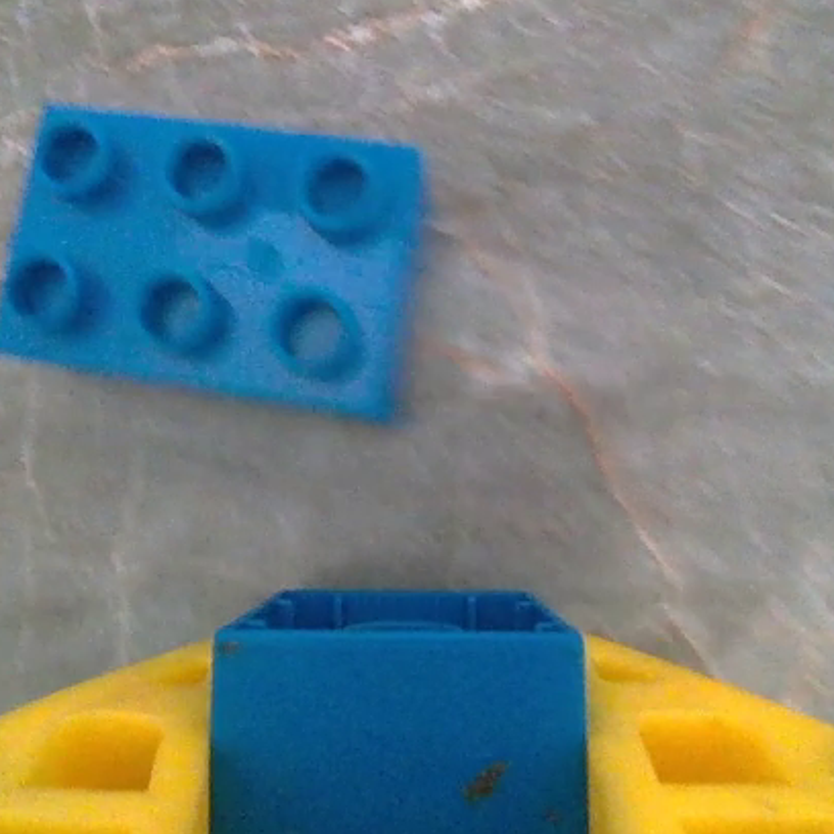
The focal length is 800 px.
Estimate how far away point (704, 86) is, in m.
0.11
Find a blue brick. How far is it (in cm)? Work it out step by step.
Position in the image: (395, 751)
Edge pixels: (211, 729), (587, 729)
Apparent span = 587 - 211 = 376 px
Actual span ≈ 3.1 cm
Distance = focal length * actual span / apparent span = 800 * 3.1 / 376 = 6.6 cm
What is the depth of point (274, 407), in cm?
10.9
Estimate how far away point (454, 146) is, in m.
0.11
